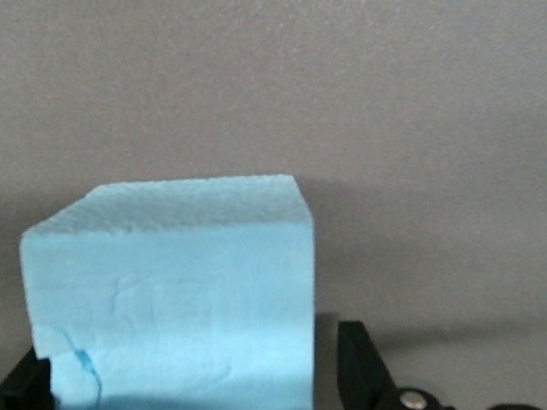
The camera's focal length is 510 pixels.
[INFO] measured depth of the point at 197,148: 15.2 cm.
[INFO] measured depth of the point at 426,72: 15.2 cm.
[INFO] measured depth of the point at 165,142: 15.1 cm.
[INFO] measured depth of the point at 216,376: 10.9 cm.
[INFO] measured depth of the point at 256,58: 14.8 cm.
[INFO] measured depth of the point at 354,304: 16.7 cm.
